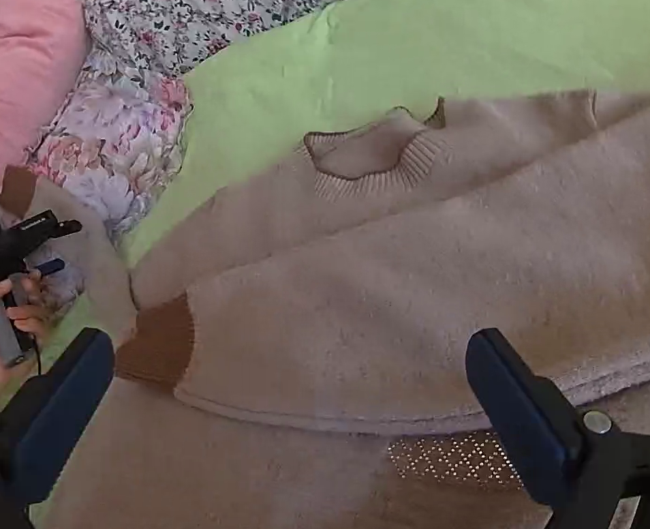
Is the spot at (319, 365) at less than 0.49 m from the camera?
Yes.
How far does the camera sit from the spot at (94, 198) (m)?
0.559 m.
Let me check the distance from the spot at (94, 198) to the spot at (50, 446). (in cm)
58.7 cm.
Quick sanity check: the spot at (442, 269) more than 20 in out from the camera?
No.
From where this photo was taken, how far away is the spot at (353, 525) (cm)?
17.0 cm.
